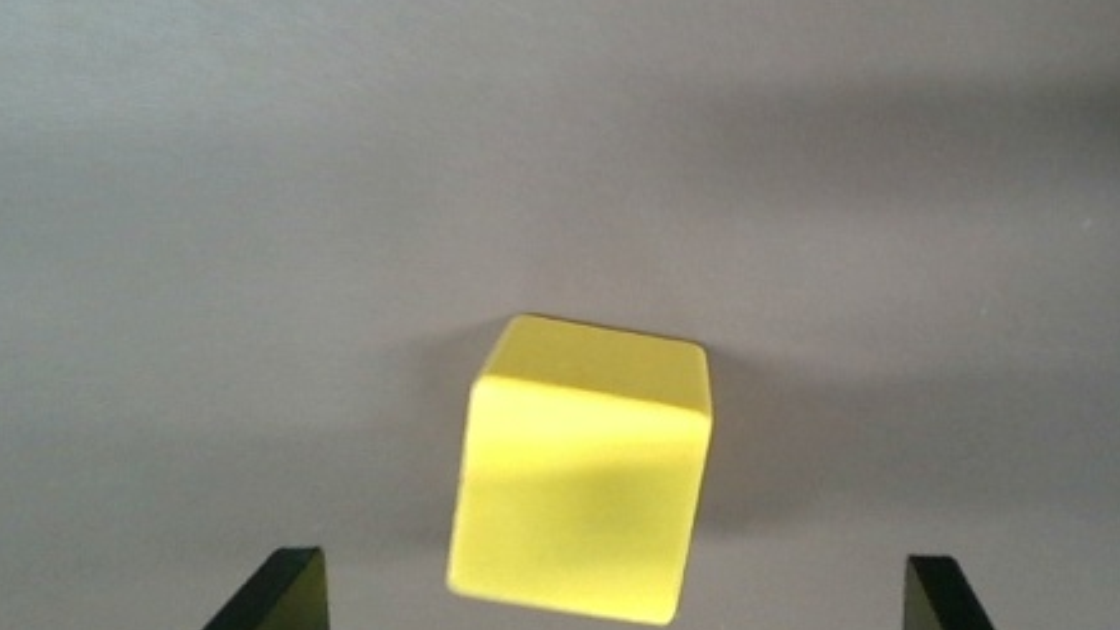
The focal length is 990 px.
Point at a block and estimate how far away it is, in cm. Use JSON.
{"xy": [580, 468], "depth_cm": 20.4}
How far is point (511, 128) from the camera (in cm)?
23.7
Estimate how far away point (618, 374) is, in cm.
21.6
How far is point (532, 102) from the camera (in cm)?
23.6
